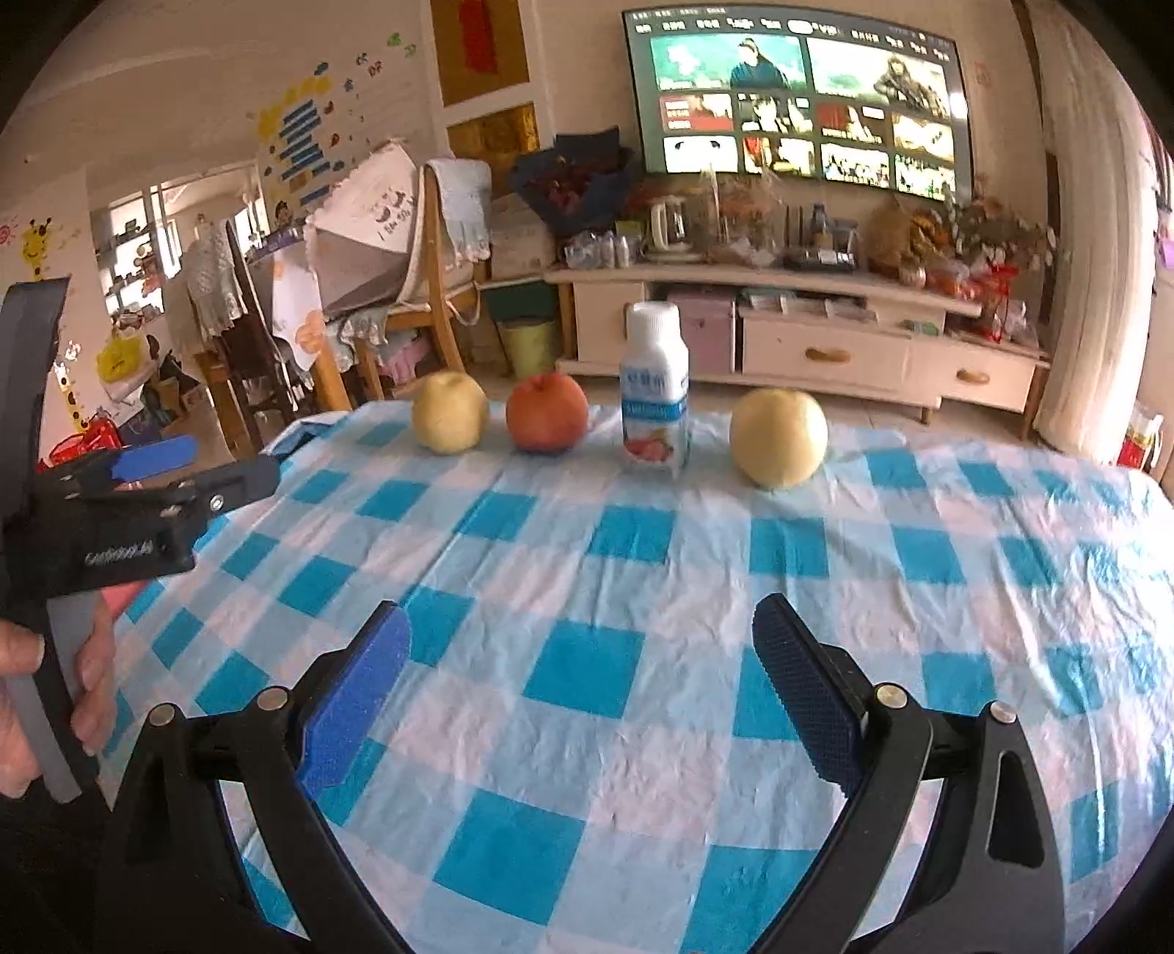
What's the white yogurt bottle @ column 655, row 393's width in inches?
Answer: 2.1 in
Need depth of the white yogurt bottle @ column 655, row 393 from the camera. (Unit: inches)
Answer: 12.9 in
Tell me how long the white yogurt bottle @ column 655, row 393 is, end to end. (Unit: inches)
Answer: 5.1 in
